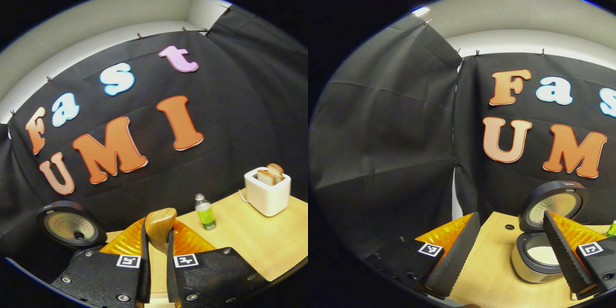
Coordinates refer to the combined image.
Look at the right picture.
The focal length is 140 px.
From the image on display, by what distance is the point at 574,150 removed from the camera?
0.576 metres

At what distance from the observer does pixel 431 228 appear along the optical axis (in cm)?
89.1

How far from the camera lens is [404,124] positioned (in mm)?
654

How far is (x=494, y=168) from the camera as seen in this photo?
925 millimetres

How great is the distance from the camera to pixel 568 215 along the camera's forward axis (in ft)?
1.096

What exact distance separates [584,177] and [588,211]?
28.3 cm

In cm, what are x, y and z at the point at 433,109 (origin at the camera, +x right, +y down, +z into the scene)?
(-20.4, -31.7, 83.4)

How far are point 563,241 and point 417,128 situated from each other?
792mm

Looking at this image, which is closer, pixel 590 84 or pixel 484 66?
pixel 590 84

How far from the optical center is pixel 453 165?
3.557 ft

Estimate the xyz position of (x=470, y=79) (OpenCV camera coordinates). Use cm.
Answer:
(1.8, -68.9, 97.8)

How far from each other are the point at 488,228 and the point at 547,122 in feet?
2.594

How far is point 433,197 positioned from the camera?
2.977 feet

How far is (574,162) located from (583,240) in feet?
2.497

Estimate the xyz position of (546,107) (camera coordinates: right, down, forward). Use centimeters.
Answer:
(49.0, -33.3, 66.6)

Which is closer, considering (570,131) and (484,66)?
(570,131)

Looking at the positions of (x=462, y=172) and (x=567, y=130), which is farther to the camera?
(x=462, y=172)

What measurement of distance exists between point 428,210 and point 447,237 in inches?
34.36

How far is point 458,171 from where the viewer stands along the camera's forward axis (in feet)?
3.612

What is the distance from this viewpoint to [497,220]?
75.7 centimetres

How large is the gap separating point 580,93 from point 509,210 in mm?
1068
